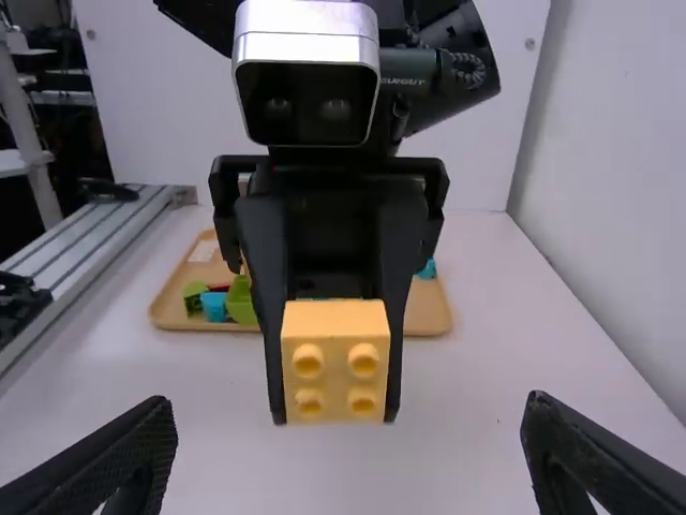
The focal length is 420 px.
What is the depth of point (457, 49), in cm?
20.7
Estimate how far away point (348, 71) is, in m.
0.12
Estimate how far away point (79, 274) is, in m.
0.56
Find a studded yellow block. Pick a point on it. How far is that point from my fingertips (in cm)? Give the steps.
Where the fingertips would meet: at (347, 416), depth ≈ 9.5 cm
Studded yellow block: at (334, 340), depth ≈ 11.8 cm
Forward = object depth - fingertip depth = 11.8 - 9.5 = 2.3 cm
Right of the fingertips ≈ -0.3 cm
Down from the fingertips ≈ -1.3 cm
Total distance = sqrt(forward^2 + right^2 + down^2) = sqrt(2.3^2 + (-0.3)^2 + (-1.3)^2) = 2.7 cm
